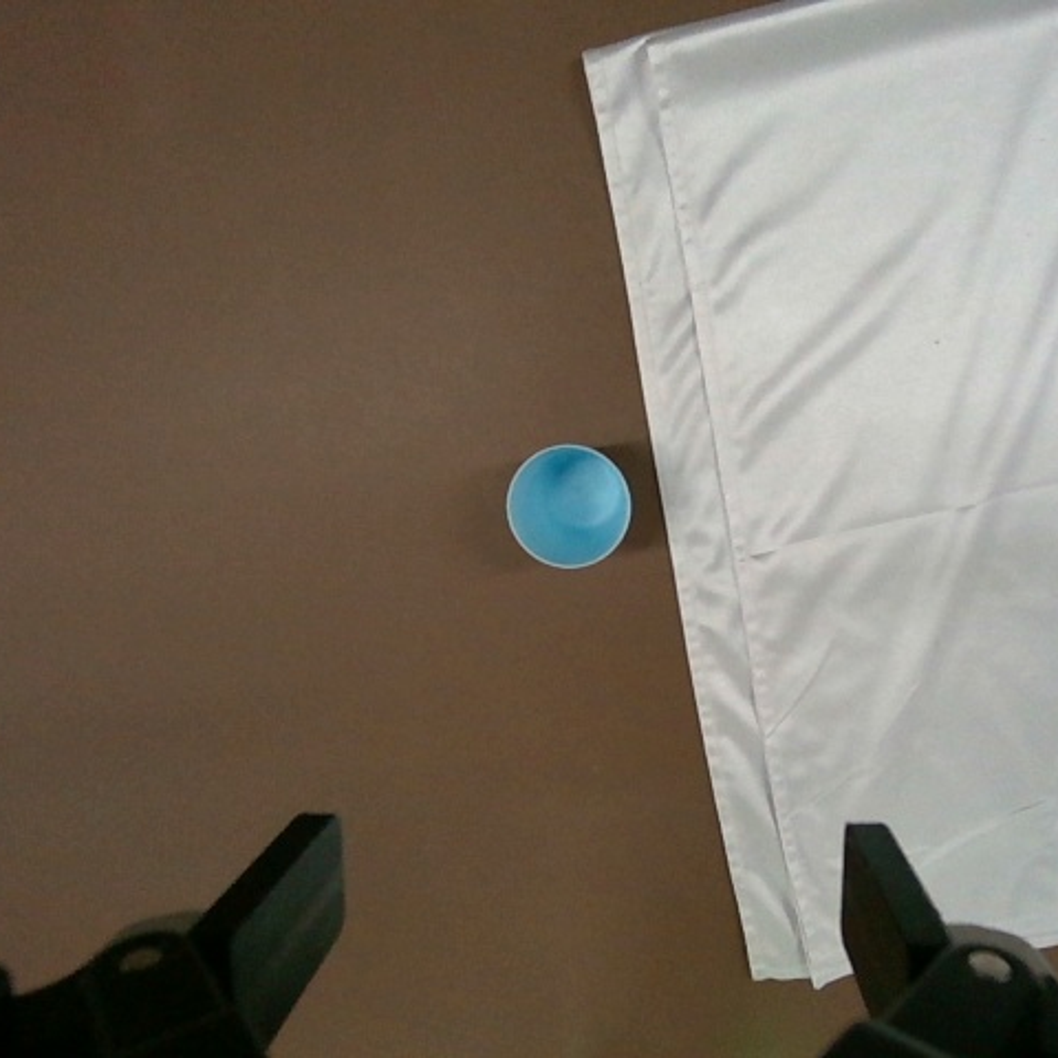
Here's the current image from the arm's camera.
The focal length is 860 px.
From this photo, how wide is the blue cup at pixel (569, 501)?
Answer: Close to 3.3 inches.
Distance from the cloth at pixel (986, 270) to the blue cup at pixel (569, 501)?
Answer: 12.6 inches or so.
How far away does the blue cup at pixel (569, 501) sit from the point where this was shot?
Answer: 23.1 inches.
